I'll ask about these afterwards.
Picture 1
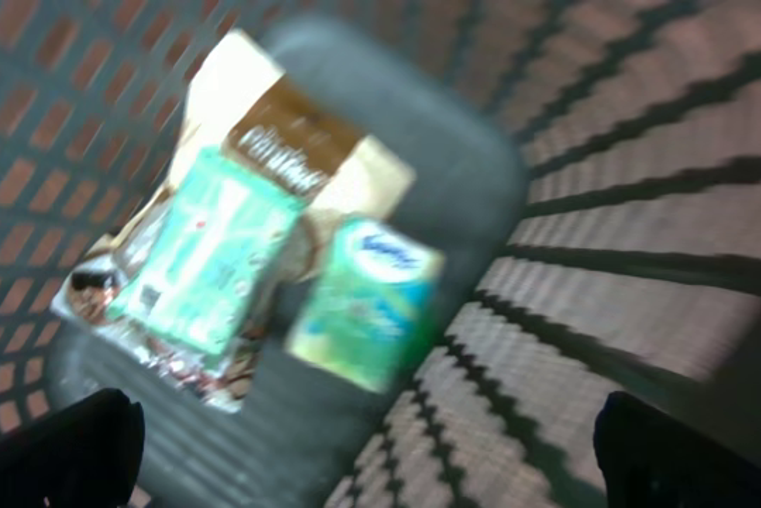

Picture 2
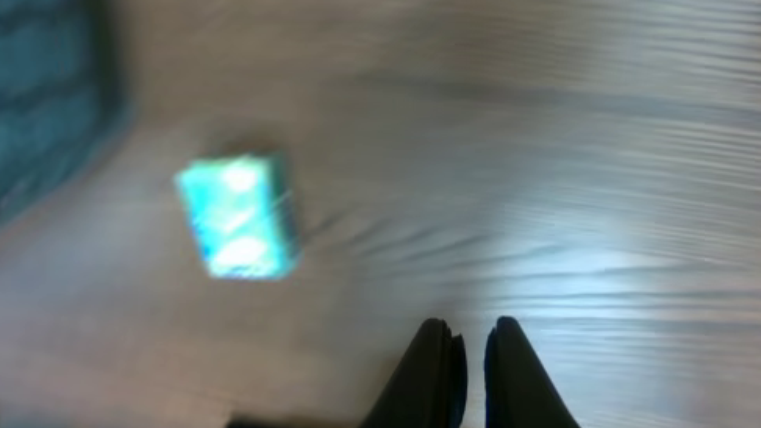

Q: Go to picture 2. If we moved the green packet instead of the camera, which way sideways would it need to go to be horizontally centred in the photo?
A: Right.
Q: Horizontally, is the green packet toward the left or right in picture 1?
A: Left.
